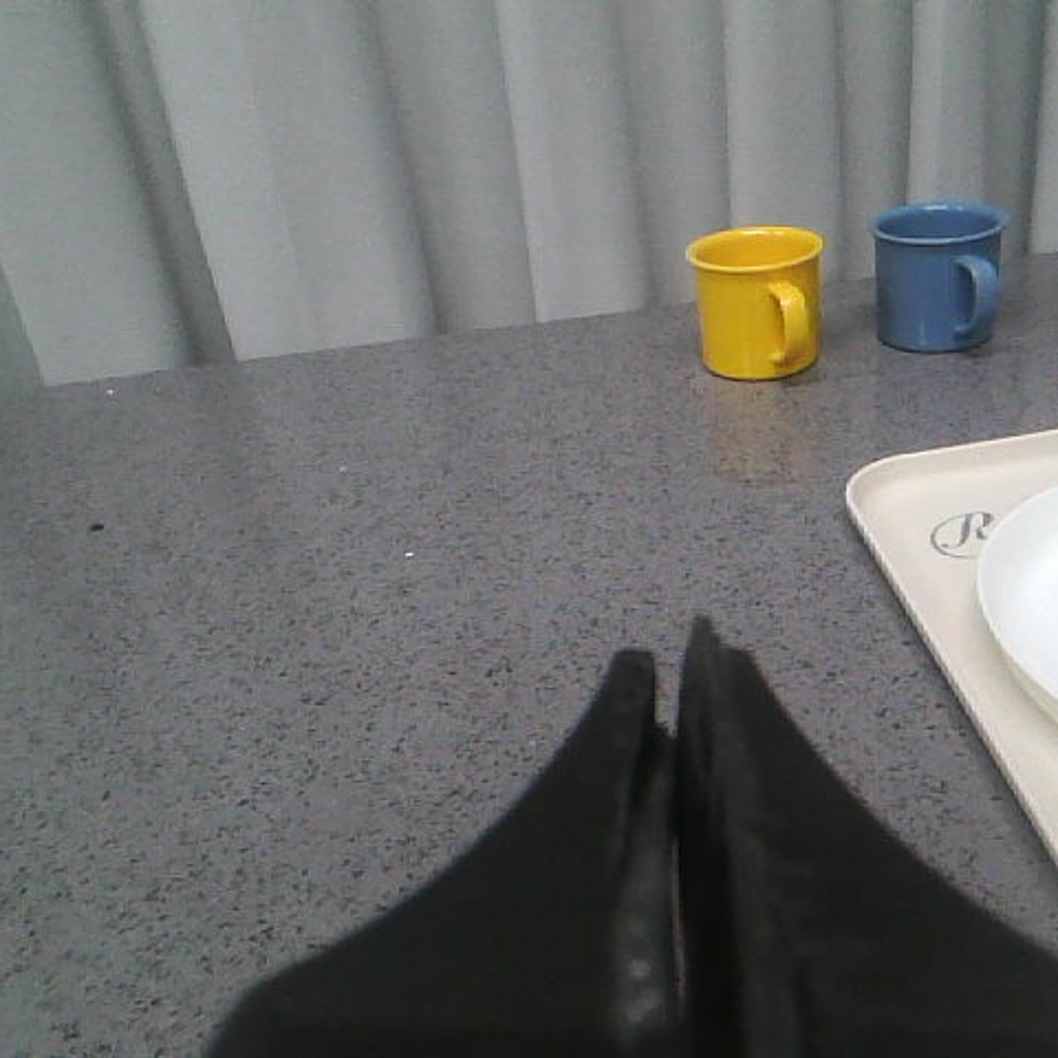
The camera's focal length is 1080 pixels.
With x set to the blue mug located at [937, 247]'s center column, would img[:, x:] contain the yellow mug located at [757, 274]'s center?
no

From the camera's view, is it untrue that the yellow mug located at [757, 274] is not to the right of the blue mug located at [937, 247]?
no

